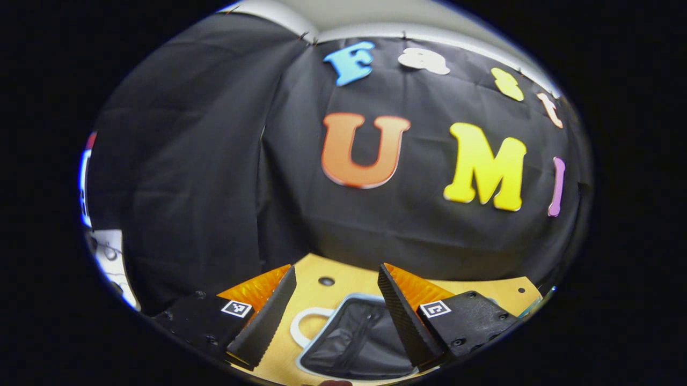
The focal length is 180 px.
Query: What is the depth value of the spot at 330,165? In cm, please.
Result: 55.5
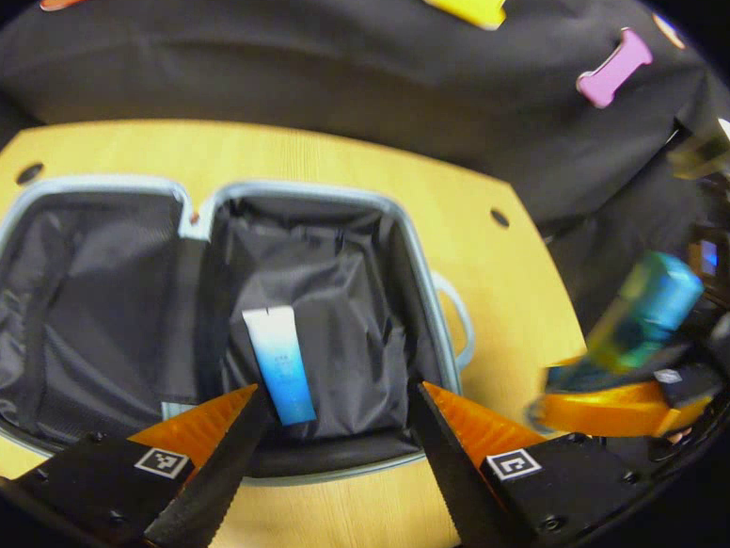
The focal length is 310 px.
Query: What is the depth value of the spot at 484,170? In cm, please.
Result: 63.9
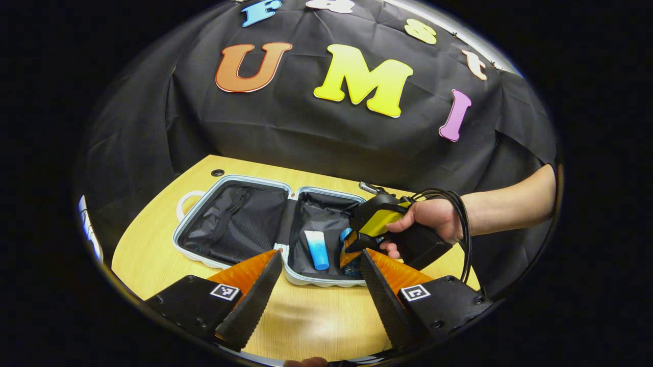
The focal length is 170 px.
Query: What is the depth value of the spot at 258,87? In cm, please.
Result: 44.8
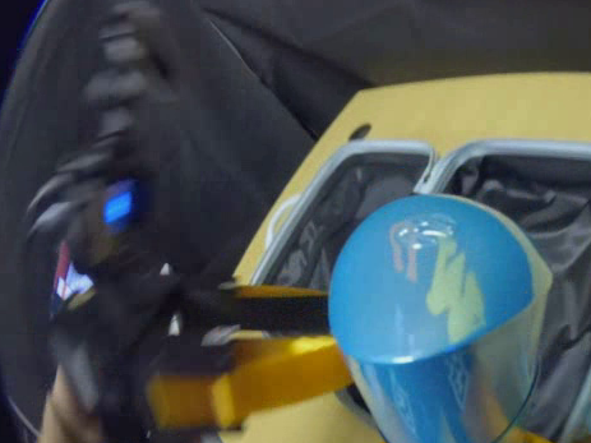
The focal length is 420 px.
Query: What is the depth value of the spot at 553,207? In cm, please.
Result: 34.0
